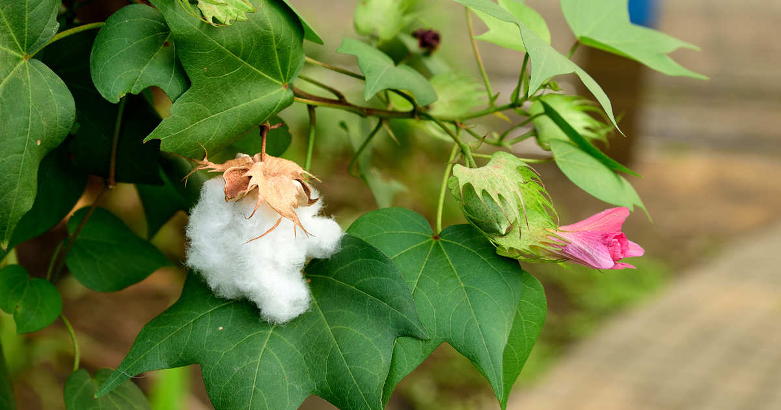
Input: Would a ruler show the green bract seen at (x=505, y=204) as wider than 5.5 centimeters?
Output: No
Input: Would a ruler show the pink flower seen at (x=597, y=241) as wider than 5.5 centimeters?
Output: No
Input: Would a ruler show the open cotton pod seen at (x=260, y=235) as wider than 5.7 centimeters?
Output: Yes
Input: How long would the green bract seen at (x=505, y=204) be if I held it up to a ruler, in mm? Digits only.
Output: 55
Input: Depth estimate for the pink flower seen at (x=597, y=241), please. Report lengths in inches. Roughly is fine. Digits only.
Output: 18
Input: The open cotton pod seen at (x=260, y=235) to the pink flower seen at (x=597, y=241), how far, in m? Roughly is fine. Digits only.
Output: 0.16
